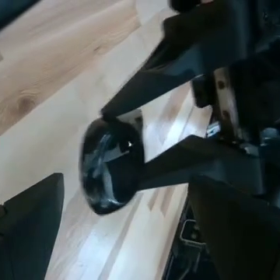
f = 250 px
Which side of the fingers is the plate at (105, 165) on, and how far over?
left: 1.0 cm
